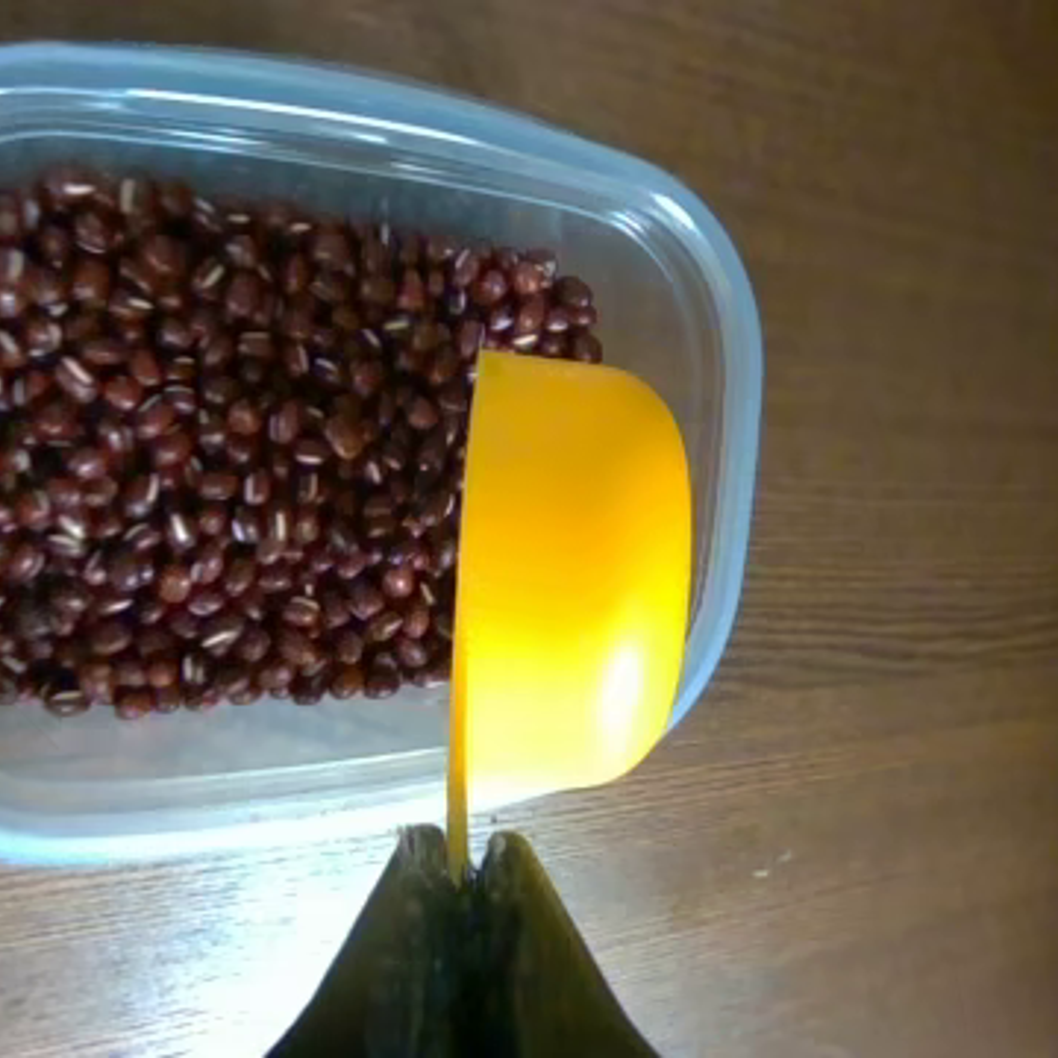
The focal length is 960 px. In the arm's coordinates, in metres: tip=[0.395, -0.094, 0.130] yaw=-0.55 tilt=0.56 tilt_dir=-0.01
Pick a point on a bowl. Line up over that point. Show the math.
Bowl: at (377, 171)
Spot straight below the gripper: (251, 660)
Error right in the image ≈ 0.018 m
Error up in the image ≈ 0.081 m
Image right, in the arm's axes = (cos(yaw), sin(yaw)) = (cos(-0.55), sin(-0.55)) = (0.853, -0.523)
Image up, in the arm's axes = (-sin(yaw), cos(yaw)) = (0.523, 0.853)
Move = error right · image right + error up · image up = 0.018 · (0.853, -0.523) + 0.081 · (0.523, 0.853) = (0.058, 0.060) m
Target = tip + move = (0.395, -0.094) + (0.058, 0.060) = (0.453, -0.034) m
Distance to move = √(0.058² + 0.060²) = 0.083 m
Lined up before moving (within 0.02 m)? 0.083 ≥ 0.02, so no
